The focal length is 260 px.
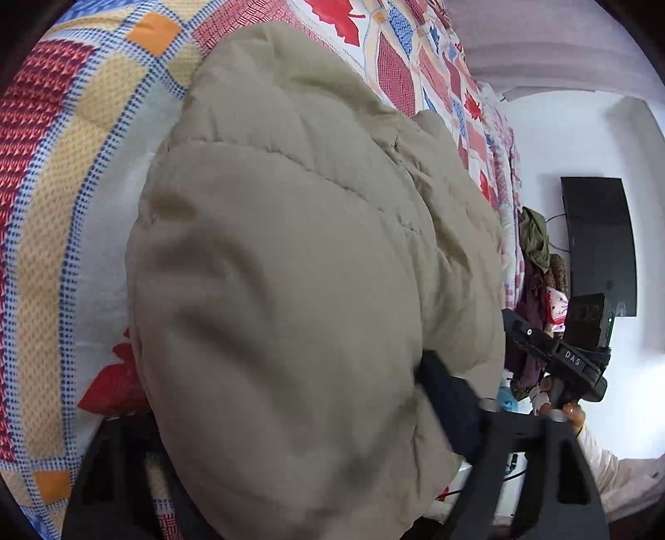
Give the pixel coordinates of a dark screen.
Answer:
(599, 245)

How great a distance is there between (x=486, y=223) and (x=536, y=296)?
33.23 inches

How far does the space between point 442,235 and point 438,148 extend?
3.35 inches

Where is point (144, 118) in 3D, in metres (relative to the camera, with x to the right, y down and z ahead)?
(-0.068, -0.059, 0.058)

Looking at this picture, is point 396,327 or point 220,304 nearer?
point 220,304

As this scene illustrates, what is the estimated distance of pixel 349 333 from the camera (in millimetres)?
66

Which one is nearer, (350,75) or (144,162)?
(144,162)

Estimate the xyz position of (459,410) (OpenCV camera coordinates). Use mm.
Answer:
(42, 43, 72)

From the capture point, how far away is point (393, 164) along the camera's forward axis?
102 mm

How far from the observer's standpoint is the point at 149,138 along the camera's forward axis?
0.06 metres

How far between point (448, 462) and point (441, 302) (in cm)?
10.4

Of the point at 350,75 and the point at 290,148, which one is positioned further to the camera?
the point at 350,75

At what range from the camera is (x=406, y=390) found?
93 millimetres

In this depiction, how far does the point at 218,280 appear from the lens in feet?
0.15

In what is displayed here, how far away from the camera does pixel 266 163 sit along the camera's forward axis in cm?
5.5

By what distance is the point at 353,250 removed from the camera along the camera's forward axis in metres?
0.07

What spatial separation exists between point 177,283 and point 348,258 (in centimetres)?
4.2

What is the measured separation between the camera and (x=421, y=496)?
10.1 cm
